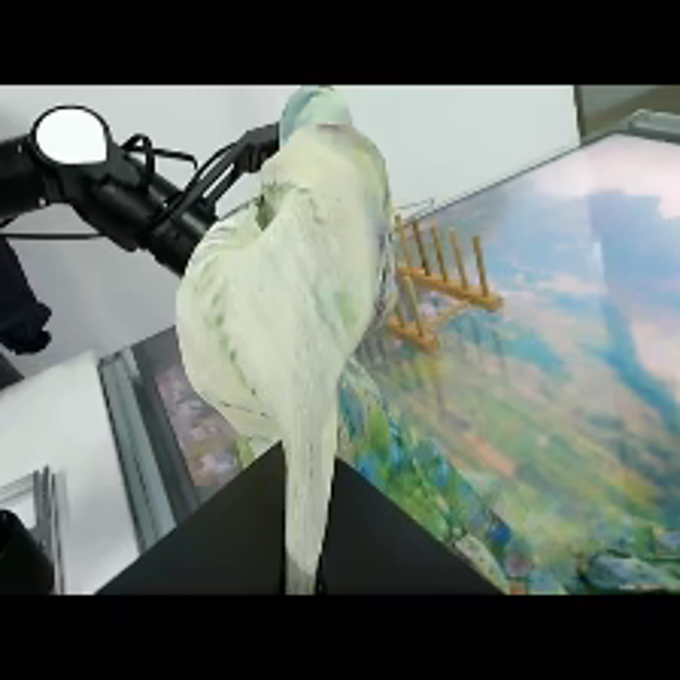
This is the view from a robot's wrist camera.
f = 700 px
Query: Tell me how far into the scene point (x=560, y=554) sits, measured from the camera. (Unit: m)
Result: Estimated at 0.553 m.
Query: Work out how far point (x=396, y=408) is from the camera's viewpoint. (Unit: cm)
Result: It's 78.4 cm away.
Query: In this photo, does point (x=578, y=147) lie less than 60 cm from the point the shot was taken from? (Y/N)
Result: N.
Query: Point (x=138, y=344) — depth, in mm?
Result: I'd say 1157 mm.
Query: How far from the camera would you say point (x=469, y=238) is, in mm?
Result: Somewhere near 1085 mm.
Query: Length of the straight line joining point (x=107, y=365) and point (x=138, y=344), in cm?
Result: 6.3 cm or so.
